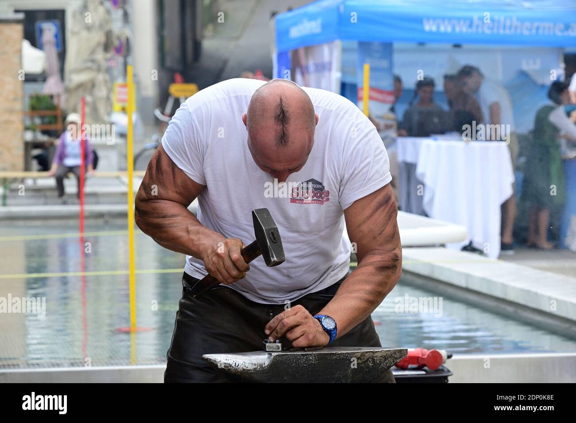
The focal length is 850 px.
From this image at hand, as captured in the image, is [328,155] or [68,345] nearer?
[328,155]

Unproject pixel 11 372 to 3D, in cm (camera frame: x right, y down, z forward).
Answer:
(-149, 87, 458)

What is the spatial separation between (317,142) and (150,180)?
2.09ft

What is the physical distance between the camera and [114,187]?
16.0 meters

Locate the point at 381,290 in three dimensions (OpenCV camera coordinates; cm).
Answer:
(34, 28, 305)

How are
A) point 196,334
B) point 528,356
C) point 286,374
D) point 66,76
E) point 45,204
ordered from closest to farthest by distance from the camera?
point 286,374
point 196,334
point 528,356
point 45,204
point 66,76

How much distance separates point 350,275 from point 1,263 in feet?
21.6

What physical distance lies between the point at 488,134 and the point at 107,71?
13800 millimetres

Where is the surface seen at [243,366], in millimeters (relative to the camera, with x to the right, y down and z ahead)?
(-132, 456, 2502)

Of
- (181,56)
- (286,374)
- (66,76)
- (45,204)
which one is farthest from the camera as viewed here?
(181,56)

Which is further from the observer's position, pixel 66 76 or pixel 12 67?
pixel 66 76

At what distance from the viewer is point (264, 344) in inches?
108

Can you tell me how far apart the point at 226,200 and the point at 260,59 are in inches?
1033

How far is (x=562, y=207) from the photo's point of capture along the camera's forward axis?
9227 mm

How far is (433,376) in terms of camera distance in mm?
4086

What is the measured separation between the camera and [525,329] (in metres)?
5.99

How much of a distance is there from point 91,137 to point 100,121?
5.09 ft

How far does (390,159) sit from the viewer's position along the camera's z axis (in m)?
10.2

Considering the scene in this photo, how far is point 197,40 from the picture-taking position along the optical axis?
28.5m

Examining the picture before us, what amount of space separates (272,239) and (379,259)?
0.60m

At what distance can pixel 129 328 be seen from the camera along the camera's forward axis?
5.91 metres

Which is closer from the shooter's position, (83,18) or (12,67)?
(12,67)

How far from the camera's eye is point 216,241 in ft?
9.45
